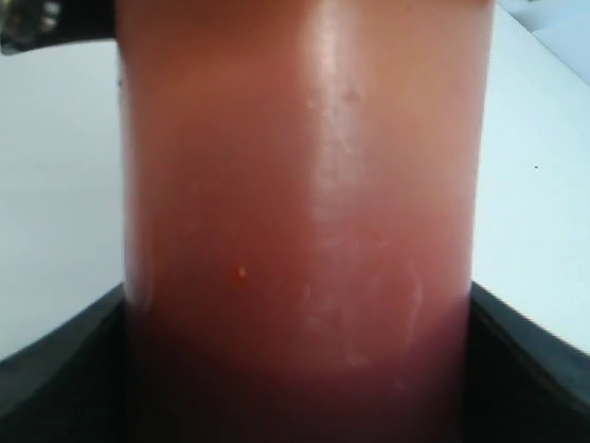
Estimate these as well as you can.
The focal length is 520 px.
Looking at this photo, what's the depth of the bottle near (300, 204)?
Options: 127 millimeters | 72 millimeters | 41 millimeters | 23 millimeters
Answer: 72 millimeters
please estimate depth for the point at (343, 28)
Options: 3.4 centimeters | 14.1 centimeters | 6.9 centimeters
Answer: 6.9 centimeters
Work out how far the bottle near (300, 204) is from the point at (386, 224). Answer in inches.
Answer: 0.5 inches.
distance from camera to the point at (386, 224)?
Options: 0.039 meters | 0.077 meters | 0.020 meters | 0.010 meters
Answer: 0.077 meters
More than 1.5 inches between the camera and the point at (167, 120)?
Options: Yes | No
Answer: Yes
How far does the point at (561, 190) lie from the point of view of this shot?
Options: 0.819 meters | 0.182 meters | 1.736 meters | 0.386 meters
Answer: 0.386 meters
